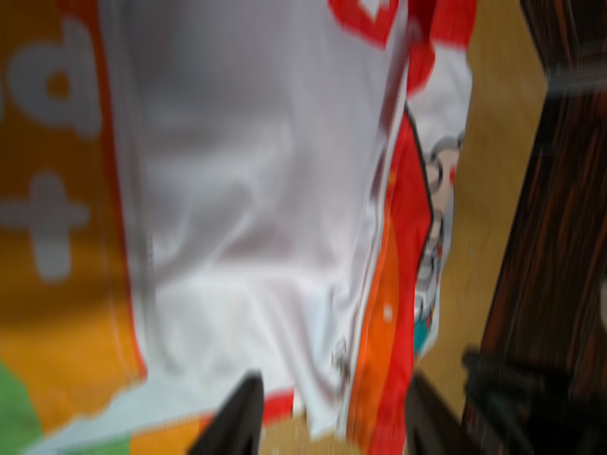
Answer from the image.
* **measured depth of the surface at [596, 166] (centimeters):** 45.8
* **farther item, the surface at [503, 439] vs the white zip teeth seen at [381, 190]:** white zip teeth seen at [381, 190]
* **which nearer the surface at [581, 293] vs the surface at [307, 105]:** surface at [307, 105]
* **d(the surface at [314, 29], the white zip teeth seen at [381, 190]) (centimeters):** 11.4
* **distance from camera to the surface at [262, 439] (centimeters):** 7.0
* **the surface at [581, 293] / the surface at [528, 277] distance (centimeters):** 8.5
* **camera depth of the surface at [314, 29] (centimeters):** 15.2
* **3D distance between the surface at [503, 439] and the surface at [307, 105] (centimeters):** 21.7
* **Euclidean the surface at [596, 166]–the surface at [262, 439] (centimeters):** 70.7
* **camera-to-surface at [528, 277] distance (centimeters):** 51.6
